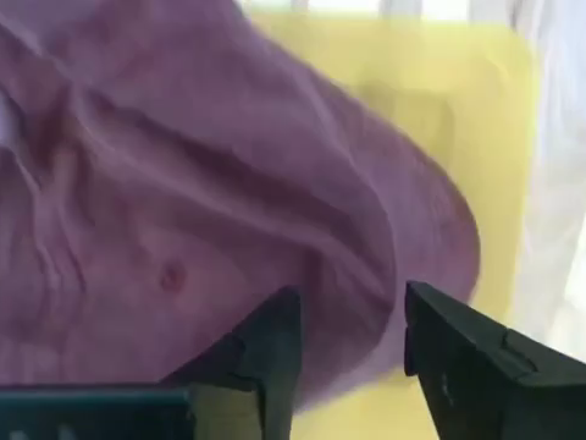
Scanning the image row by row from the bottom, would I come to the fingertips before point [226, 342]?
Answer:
No.
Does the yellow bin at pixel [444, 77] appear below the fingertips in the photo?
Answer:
No.
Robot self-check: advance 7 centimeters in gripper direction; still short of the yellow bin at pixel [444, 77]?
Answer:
Yes.
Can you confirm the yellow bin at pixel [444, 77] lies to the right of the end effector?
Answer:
Yes.
